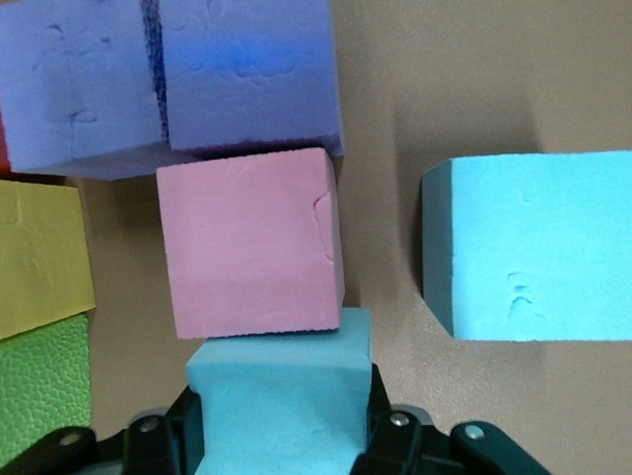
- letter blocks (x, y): no letter blocks in this image
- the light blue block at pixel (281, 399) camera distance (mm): 125
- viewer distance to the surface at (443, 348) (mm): 192
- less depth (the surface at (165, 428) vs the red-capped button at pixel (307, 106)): not visible
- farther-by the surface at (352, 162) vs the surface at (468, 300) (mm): 59
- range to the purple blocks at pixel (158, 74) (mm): 142
